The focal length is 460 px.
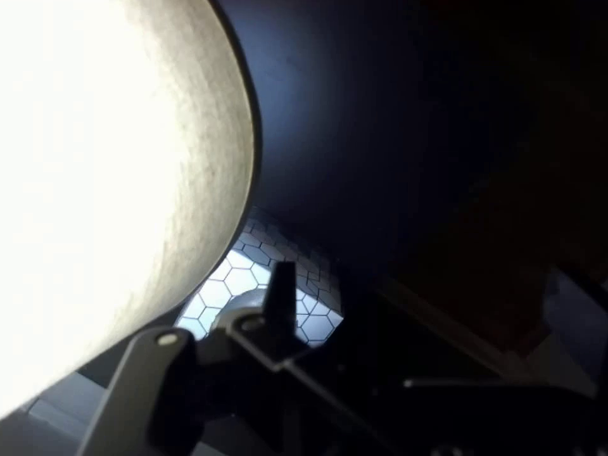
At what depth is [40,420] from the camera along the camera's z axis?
0.366 meters

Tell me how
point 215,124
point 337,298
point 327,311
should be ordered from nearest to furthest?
point 215,124 → point 327,311 → point 337,298

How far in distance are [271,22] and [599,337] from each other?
0.408 m

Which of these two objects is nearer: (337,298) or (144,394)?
(144,394)

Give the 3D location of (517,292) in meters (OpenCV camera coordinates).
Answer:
(0.588, 0.179, 1.251)

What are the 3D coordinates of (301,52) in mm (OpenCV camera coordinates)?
(-2, -170, 452)

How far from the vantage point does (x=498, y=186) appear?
3.785ft

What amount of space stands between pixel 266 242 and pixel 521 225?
96.6 cm

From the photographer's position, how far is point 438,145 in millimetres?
471

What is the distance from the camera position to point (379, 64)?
17.68 inches

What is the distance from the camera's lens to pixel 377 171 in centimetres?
48.6

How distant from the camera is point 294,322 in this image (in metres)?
0.146

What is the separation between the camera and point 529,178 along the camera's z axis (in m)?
1.139

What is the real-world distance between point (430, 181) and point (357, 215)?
0.280 feet

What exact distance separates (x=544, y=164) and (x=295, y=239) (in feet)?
2.942

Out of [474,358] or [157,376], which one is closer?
[157,376]

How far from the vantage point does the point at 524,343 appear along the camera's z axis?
1.296 m

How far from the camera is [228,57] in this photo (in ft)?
0.713

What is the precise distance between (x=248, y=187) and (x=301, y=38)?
252 mm

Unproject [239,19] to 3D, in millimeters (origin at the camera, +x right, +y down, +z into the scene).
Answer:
(-61, -198, 447)

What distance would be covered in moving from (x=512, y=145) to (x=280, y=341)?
17.01 inches

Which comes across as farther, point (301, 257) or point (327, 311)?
point (301, 257)

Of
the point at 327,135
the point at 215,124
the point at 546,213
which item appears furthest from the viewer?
the point at 546,213
